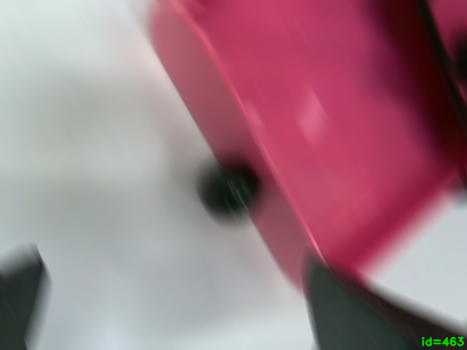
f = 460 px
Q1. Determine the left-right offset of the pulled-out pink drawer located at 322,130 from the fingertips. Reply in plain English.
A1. The arm's lateral step to align the jaws with the pulled-out pink drawer located at 322,130 is 3.2 inches right.

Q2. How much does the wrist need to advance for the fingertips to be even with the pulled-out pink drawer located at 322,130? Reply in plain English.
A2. In the gripper's forward direction, the gap from the tips to the pulled-out pink drawer located at 322,130 measures 4.9 inches.

